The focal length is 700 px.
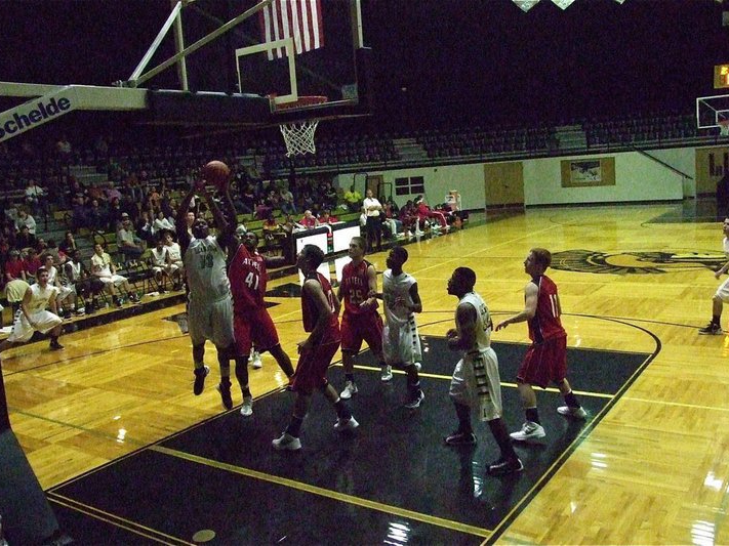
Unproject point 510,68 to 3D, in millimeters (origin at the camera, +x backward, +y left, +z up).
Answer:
(-26211, -5410, 7622)

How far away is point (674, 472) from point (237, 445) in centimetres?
321

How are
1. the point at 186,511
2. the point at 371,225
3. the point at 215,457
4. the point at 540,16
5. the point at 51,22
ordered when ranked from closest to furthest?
1. the point at 186,511
2. the point at 215,457
3. the point at 51,22
4. the point at 371,225
5. the point at 540,16

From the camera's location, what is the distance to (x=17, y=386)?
7.90 meters

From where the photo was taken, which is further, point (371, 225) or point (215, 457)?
point (371, 225)

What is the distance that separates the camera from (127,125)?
19324 mm

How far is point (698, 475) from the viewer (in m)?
4.59

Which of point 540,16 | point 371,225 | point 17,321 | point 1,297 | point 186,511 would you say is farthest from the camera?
point 540,16

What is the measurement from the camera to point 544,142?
28.2 metres

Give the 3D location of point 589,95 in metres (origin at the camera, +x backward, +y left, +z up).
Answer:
(-26.92, -8.55, 6.76)

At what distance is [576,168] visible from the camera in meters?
27.4

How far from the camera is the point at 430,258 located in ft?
52.1

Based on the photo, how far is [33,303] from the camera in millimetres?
9580

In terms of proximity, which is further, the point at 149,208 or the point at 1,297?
the point at 149,208

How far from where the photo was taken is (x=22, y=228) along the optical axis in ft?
43.6

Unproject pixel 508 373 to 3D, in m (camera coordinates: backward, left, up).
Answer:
(-7.05, -1.43, -1.00)

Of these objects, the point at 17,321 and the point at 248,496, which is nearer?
the point at 248,496

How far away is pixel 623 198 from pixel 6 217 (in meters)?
21.3

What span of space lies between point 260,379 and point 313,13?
3732 millimetres

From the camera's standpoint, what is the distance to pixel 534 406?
5403mm

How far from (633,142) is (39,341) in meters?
22.8

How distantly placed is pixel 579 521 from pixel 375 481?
1.35 metres

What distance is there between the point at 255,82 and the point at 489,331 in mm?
2922
